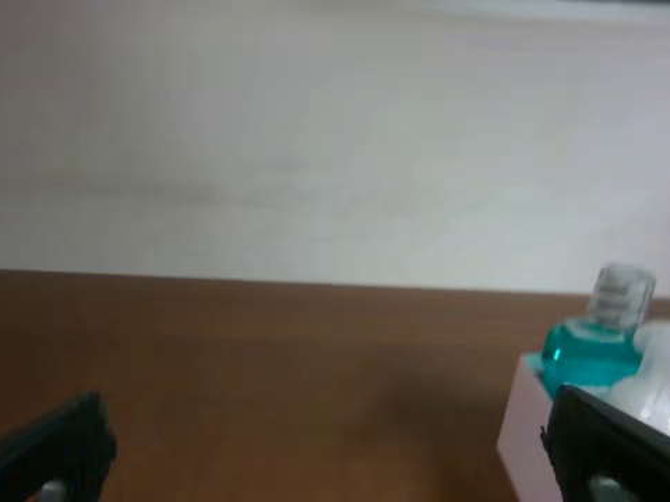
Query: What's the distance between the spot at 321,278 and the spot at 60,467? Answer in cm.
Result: 57.5 cm
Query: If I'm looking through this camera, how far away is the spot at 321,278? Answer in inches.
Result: 25.6 in
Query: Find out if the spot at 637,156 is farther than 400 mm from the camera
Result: yes
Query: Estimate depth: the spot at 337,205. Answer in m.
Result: 0.612 m
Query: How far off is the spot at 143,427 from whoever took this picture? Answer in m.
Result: 0.370 m
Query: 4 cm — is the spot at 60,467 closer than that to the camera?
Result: no
